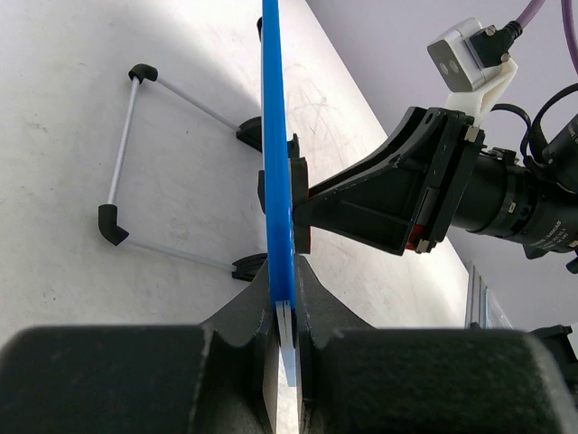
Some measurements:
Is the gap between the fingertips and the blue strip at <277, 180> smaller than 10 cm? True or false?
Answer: True.
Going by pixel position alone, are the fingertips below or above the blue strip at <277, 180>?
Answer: Below.
